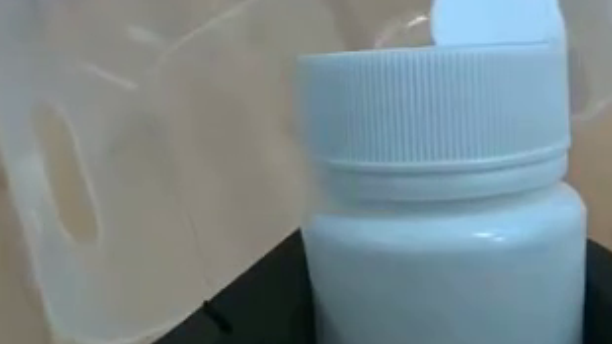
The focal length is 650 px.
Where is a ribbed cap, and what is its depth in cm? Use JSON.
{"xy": [415, 111], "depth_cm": 6.8}
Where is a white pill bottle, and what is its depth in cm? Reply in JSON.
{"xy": [445, 226], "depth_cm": 7.0}
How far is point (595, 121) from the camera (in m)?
0.240
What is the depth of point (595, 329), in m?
0.087
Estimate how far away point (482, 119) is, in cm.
6.8
